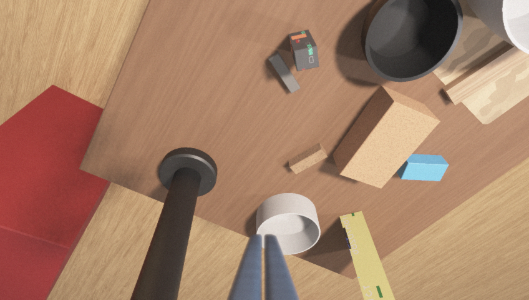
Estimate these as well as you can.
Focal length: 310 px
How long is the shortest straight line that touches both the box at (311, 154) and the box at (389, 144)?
1.5 centimetres
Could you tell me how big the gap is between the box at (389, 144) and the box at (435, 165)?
2.8 centimetres
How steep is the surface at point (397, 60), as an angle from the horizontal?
64 degrees
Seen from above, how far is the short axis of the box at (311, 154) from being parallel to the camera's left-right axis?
56 degrees
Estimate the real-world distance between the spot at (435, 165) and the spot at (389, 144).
11.4 centimetres
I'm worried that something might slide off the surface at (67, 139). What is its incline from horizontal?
90 degrees
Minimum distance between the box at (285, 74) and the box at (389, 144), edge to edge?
10.3 centimetres
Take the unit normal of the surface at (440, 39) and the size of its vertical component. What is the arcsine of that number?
12 degrees
